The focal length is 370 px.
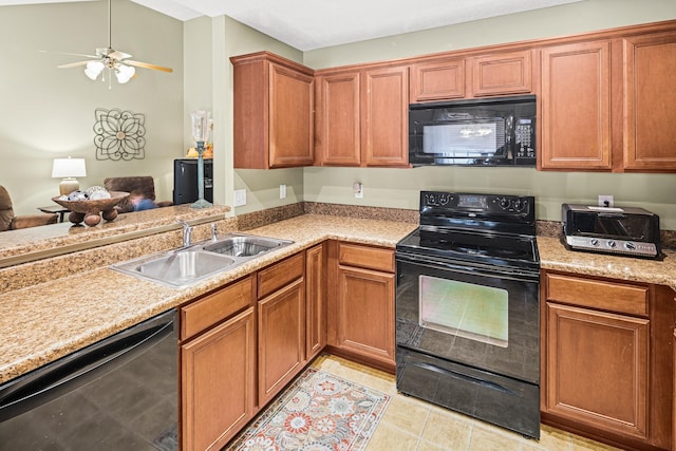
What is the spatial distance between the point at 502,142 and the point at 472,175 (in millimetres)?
480

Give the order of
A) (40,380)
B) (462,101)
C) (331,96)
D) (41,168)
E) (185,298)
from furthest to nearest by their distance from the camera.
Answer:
1. (41,168)
2. (331,96)
3. (462,101)
4. (185,298)
5. (40,380)

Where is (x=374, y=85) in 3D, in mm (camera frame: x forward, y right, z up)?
(2672, 263, 1013)

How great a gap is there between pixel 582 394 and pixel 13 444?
2.31m

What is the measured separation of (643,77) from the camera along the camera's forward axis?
1.95 m

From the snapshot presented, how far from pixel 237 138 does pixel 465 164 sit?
5.08 feet

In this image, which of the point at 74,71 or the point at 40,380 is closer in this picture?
the point at 40,380

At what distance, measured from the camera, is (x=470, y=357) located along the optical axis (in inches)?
82.0

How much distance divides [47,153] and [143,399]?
4.11 metres

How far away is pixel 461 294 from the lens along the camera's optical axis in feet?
6.84

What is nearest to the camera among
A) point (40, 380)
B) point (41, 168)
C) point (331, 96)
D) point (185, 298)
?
point (40, 380)

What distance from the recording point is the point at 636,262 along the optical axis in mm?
1856

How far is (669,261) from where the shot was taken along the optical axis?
188 centimetres

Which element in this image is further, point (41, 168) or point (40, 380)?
point (41, 168)

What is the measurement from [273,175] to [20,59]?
10.7ft

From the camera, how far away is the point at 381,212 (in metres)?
3.05

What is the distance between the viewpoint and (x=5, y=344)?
1049 mm

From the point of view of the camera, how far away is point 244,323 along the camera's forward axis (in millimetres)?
1843

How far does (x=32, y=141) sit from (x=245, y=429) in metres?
4.06

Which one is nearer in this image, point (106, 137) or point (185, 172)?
point (185, 172)

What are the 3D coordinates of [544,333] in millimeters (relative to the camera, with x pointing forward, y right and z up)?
(1936, 1078, -563)

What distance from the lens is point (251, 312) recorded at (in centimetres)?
190

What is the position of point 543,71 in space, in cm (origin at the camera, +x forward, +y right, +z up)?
(215, 119, 89)
